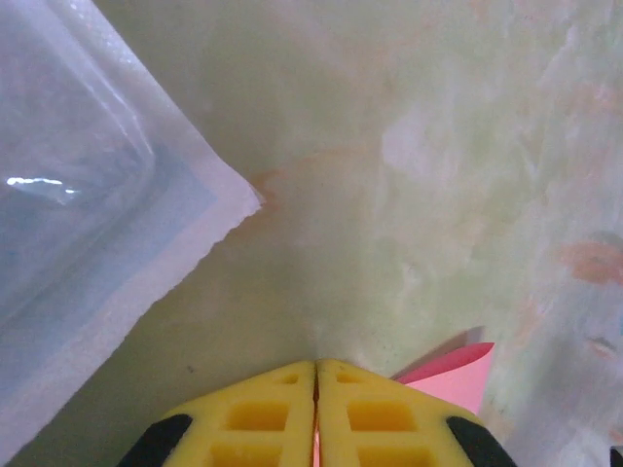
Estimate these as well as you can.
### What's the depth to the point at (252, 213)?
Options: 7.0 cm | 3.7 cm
7.0 cm

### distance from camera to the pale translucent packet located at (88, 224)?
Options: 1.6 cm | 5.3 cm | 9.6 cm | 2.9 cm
5.3 cm

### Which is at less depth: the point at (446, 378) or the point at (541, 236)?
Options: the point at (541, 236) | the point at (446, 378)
the point at (446, 378)

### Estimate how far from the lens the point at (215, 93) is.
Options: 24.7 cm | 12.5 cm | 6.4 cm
6.4 cm

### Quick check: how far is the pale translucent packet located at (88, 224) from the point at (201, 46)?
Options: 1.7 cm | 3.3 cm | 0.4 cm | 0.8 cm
3.3 cm

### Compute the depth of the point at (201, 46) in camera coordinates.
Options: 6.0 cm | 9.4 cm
6.0 cm

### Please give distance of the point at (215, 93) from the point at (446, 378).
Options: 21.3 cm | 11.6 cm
11.6 cm

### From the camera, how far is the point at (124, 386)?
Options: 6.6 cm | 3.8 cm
6.6 cm

